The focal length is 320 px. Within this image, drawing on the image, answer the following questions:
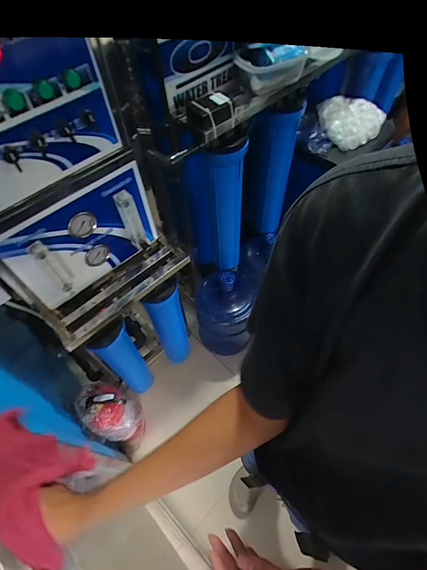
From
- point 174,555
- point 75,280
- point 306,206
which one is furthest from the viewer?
point 174,555

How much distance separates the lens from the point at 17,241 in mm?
640

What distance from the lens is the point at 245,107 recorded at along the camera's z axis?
75.2cm

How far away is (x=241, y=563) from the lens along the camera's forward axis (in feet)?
1.090

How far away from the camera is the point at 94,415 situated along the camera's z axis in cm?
95.4

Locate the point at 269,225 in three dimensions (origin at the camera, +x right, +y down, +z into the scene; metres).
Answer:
(0.216, -0.233, 1.235)

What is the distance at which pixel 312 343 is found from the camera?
0.273 meters

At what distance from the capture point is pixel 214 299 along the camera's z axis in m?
1.286

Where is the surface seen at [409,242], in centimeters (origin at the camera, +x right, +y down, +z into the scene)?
(12.1, -2.6, 19.5)

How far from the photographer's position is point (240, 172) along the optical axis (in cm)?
87.0

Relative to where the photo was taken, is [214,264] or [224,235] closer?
[224,235]

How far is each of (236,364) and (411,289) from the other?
50.82 inches

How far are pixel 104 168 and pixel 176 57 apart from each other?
29.0cm

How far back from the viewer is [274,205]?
3.839ft

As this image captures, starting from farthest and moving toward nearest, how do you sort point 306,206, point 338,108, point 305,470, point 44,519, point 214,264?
point 214,264 > point 338,108 > point 305,470 > point 44,519 > point 306,206

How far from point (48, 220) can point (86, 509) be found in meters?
0.530

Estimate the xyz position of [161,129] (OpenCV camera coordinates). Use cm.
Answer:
(-11.9, -35.7, 72.9)

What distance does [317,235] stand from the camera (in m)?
0.236

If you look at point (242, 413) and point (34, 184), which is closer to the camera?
point (242, 413)

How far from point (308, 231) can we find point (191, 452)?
29.0 cm

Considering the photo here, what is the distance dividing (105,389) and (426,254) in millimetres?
1015

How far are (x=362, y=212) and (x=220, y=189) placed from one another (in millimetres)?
712

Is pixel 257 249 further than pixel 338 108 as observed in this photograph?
Yes
